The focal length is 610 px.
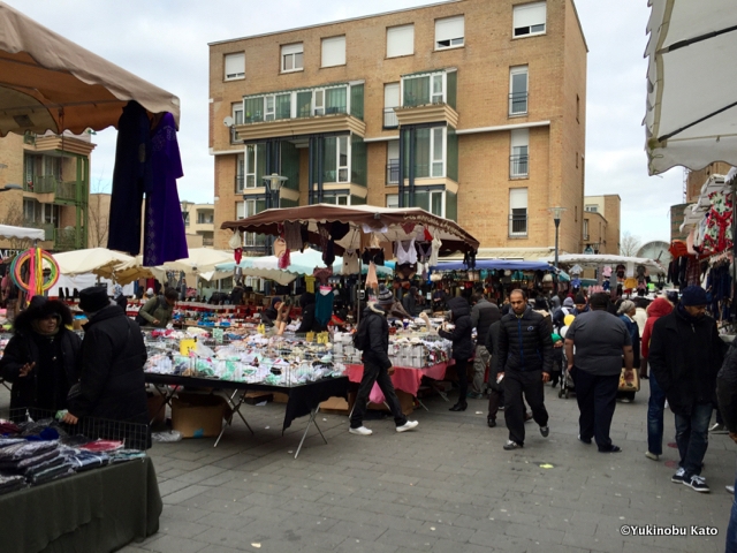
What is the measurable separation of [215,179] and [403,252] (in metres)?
29.3

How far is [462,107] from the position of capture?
32.1m

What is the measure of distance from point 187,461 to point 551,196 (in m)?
26.8

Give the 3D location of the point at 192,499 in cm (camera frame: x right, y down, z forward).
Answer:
(-155, 197, 542)

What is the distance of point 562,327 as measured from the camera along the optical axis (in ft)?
38.5

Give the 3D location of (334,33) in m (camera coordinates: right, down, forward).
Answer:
(-1.93, -13.76, 34.78)

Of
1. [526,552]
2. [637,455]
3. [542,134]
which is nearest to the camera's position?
[526,552]

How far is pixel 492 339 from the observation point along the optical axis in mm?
8414

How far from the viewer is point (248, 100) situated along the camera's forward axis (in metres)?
35.3

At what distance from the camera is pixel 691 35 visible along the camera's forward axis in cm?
395

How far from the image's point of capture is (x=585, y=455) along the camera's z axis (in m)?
7.00

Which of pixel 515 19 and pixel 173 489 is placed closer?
pixel 173 489

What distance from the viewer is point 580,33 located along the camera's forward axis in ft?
112

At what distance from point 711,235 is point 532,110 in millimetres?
23526

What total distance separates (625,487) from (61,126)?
19.6 feet

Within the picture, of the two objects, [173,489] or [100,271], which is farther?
[100,271]

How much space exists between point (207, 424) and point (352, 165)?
1069 inches

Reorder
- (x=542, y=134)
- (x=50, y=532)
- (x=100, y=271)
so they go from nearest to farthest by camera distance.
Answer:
(x=50, y=532), (x=100, y=271), (x=542, y=134)

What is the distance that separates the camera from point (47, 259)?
10750 mm

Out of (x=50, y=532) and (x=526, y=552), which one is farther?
(x=526, y=552)

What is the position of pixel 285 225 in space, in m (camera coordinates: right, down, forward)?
(-1.53, -0.94, 11.20)

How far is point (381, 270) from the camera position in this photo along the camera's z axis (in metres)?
20.6

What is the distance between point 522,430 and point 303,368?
2.69m
